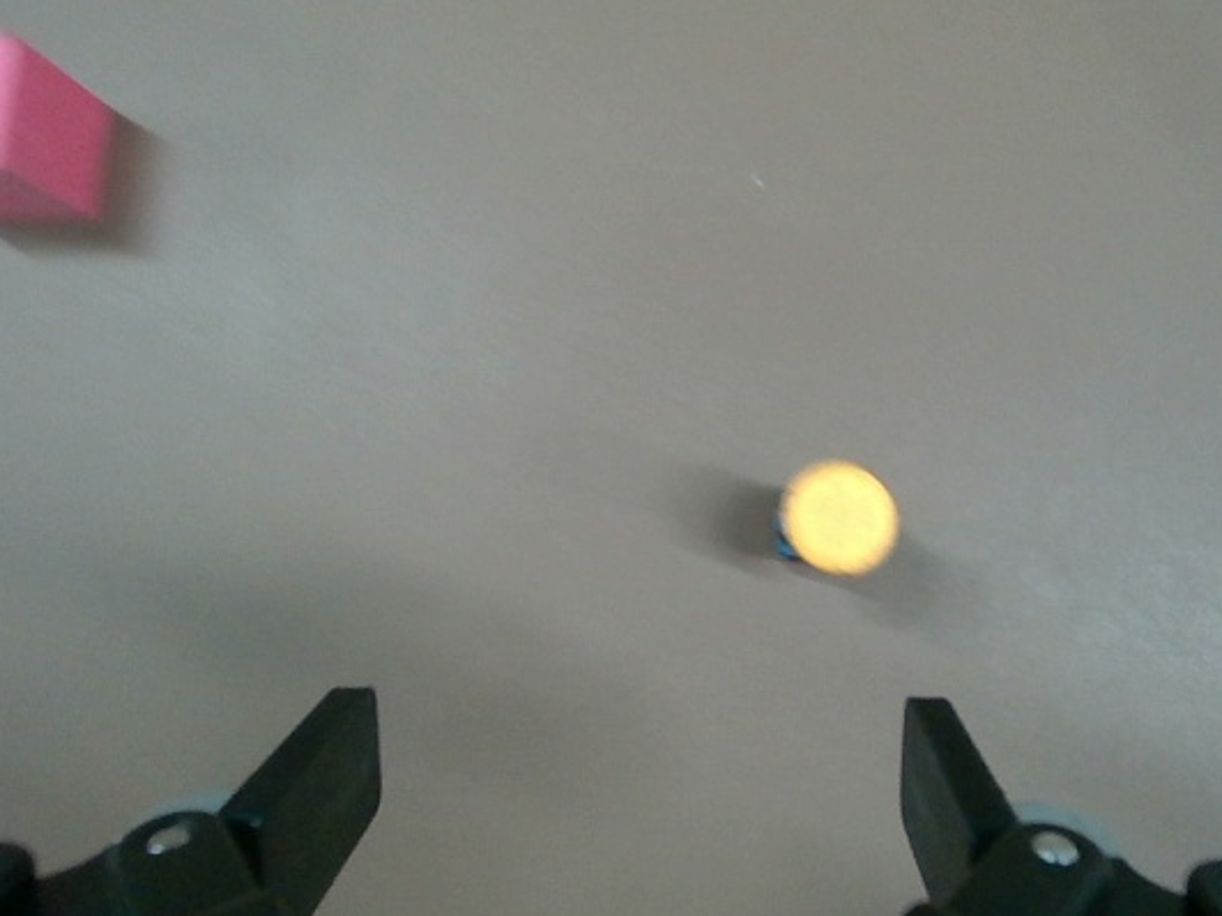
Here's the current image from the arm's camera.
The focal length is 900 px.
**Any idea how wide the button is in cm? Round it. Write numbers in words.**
Four centimetres

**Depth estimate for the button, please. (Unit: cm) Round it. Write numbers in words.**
Thirty centimetres

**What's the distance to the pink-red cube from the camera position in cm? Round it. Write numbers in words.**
Thirty-eight centimetres

